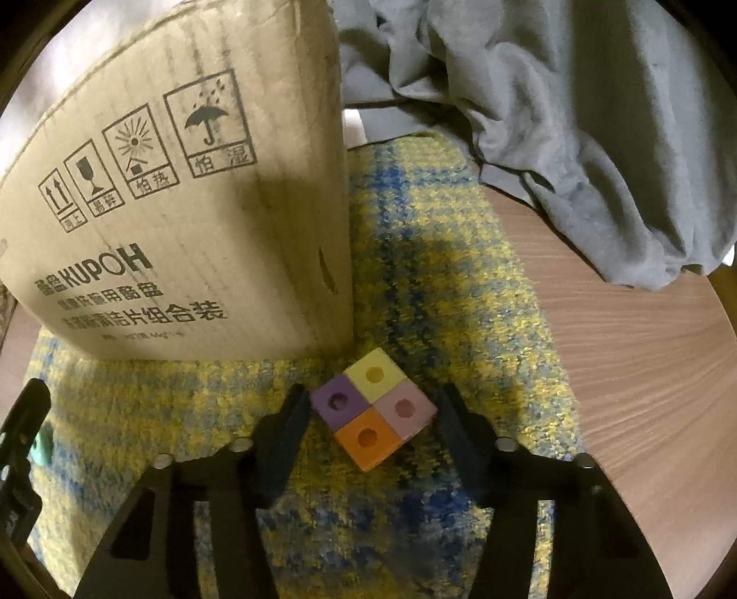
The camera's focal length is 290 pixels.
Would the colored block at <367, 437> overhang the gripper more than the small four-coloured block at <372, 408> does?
no
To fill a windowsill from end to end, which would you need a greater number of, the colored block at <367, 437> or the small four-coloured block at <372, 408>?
the colored block
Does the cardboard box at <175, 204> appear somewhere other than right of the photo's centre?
yes
